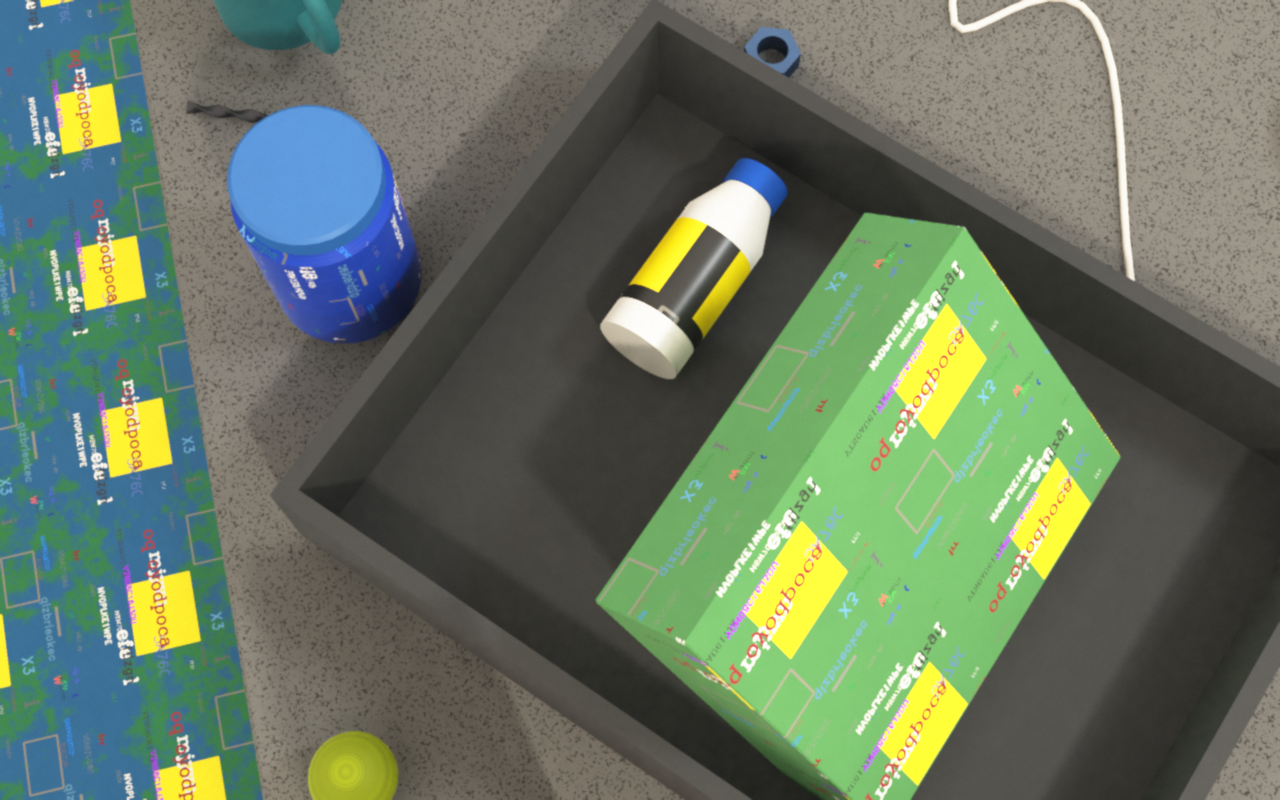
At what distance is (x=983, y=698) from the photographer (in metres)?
0.787

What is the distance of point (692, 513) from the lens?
677 mm

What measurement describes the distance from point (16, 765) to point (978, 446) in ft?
4.207

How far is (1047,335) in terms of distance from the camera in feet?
2.766

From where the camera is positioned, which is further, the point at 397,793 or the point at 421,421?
the point at 421,421

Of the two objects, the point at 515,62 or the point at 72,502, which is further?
the point at 72,502

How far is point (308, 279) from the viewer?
0.763 meters

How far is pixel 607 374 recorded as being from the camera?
0.838 m

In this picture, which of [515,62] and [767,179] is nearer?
[767,179]

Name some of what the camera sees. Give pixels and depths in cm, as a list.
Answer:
- box [868, 515]: 68.5 cm

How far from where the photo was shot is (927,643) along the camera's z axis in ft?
2.373

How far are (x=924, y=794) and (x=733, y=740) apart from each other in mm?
90

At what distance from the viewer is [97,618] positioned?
1.738 m

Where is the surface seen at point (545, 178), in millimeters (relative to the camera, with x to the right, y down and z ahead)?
(-45, -104, 804)

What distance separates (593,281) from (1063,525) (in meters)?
0.258

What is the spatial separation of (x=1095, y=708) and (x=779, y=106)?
319 millimetres

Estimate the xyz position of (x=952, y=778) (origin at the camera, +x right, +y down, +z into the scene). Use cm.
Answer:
(14.2, 17.2, 77.5)

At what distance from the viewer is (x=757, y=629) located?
2.159 feet
